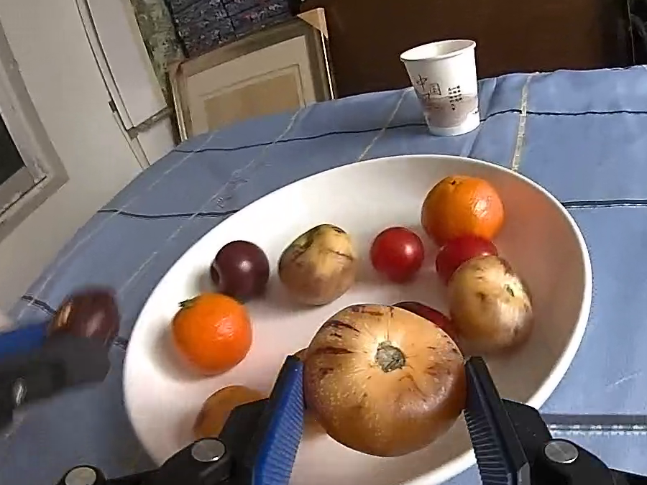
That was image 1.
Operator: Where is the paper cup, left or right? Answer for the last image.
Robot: Right
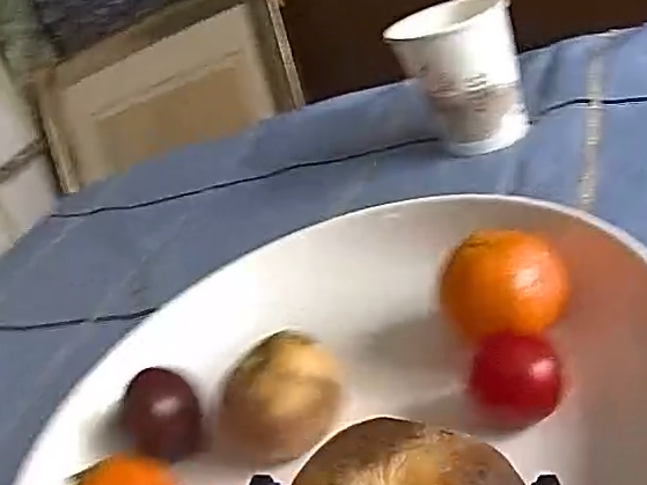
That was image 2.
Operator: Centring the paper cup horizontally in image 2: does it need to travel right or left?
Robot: Left
